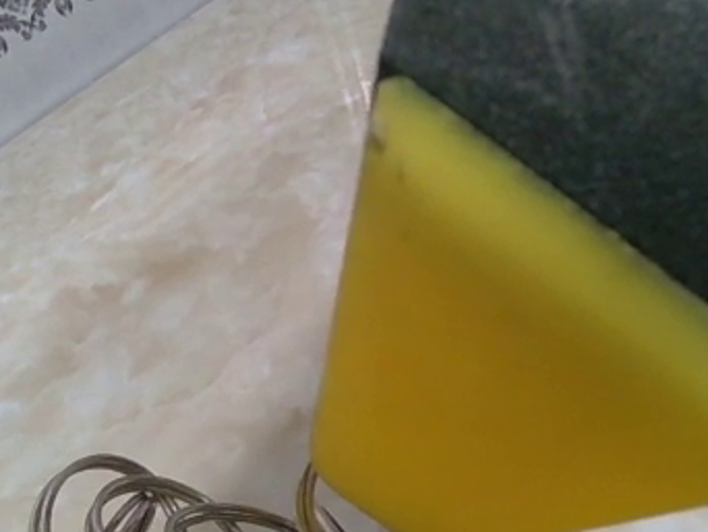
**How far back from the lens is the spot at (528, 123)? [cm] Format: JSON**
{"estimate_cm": 4.3}

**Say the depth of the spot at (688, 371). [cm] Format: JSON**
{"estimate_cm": 4.3}

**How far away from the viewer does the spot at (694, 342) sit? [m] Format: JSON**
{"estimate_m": 0.042}

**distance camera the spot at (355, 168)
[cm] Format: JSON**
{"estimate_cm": 43.5}

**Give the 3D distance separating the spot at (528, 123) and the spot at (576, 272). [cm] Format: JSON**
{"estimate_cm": 0.8}

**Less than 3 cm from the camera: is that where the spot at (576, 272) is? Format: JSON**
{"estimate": false}

